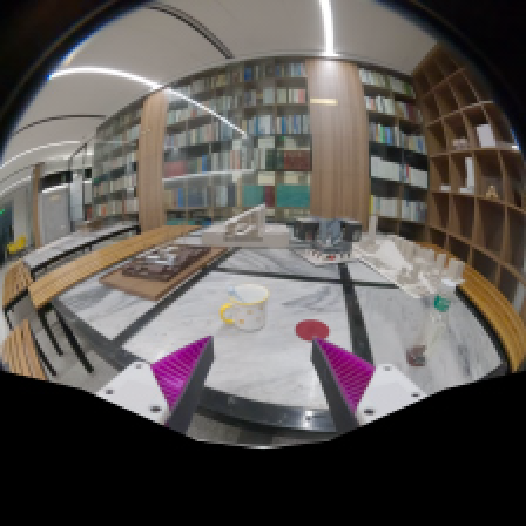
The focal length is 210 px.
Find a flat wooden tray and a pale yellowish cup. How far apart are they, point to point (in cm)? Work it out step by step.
Flat wooden tray: at (165, 266), depth ≈ 77.3 cm
Pale yellowish cup: at (243, 306), depth ≈ 47.3 cm
Offset in the image plane ≈ 36.2 cm
Depth offset = 77.3 - 47.3 = 30.0 cm
Total distance = √(offset in the image plane² + depth offset²) = √(36.2² + 30.0²) = 47.0 cm
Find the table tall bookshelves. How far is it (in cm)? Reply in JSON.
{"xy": [247, 146], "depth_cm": 238.7}
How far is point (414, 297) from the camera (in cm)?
61.4
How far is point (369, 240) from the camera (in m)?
1.304
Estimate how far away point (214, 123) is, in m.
2.348
